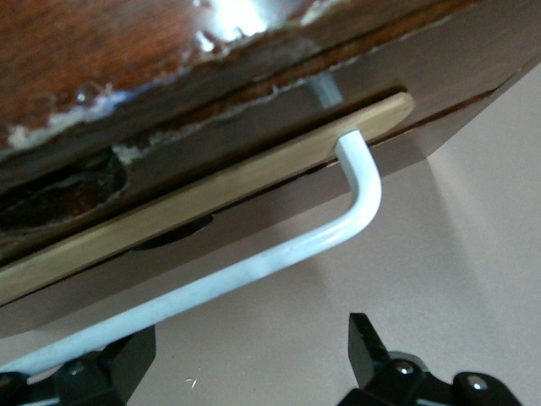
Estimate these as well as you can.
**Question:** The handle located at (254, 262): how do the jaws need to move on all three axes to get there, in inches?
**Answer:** 0.2 right, 2.0 up, 2.2 back

